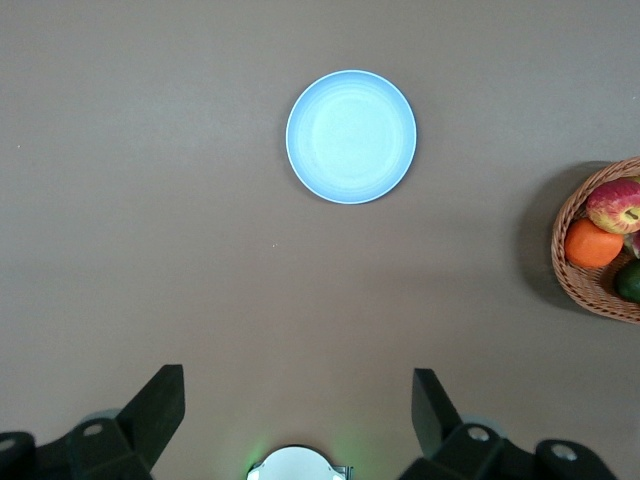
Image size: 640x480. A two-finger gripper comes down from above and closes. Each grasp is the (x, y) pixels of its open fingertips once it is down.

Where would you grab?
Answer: [[351, 149], [372, 202]]

